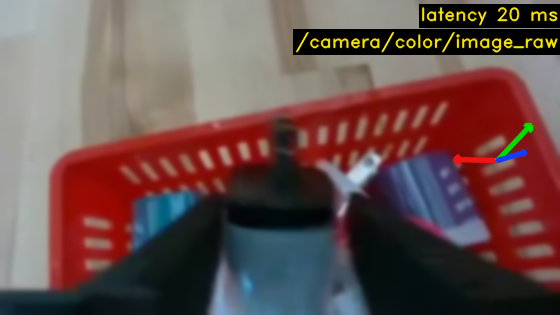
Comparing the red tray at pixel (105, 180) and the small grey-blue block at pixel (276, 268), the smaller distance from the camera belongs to the small grey-blue block.
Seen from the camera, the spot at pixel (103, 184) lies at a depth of 5.3in.
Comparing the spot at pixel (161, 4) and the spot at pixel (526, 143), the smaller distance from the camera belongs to the spot at pixel (526, 143).
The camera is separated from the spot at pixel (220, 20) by 7.9in.
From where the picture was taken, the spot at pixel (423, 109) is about 5.3in away.
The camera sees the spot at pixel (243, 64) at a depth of 7.6in.
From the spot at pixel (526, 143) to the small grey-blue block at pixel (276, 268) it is 3.3in.
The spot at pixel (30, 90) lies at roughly 7.5in from the camera.
